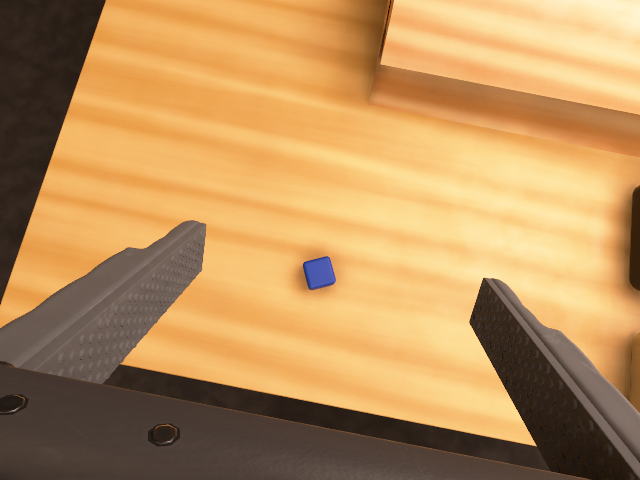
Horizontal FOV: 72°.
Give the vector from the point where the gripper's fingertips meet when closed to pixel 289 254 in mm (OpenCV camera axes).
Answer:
(-36, -3, 183)

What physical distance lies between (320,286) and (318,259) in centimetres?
2.3

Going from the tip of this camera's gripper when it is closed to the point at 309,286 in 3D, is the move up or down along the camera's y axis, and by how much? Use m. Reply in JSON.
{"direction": "down", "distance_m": 0.023}

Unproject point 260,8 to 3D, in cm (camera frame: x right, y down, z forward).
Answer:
(-5.9, -23.1, 44.2)

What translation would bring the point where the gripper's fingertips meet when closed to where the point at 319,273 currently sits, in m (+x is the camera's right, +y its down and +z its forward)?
(-0.010, 0.012, 0.162)

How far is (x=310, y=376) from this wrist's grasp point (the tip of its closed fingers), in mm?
190

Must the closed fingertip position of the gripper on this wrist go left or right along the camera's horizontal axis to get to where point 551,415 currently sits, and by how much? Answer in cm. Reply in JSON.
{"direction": "right", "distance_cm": 5.9}

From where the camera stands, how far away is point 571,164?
419 mm

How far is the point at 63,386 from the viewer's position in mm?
73

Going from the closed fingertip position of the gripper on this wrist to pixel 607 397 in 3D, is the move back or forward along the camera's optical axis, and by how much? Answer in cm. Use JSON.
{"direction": "back", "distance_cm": 8.6}

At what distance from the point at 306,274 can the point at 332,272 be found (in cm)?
2.2

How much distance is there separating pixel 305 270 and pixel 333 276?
24mm

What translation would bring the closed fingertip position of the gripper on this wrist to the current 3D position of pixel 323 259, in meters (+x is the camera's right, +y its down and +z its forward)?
(-0.006, 0.001, 0.165)

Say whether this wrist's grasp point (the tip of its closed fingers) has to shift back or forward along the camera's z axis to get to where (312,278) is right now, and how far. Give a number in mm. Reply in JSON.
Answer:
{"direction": "forward", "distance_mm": 161}

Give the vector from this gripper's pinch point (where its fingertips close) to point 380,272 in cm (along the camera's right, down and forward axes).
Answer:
(4.4, 1.3, 18.3)

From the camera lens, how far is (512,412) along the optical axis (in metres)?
0.369

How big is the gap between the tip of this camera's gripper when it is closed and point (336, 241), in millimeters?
188

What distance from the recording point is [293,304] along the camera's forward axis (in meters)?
0.381

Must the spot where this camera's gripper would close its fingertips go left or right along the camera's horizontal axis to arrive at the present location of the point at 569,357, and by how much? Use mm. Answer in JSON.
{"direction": "right", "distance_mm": 70}

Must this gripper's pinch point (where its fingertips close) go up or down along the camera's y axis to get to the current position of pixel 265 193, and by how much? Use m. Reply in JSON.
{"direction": "up", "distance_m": 0.058}
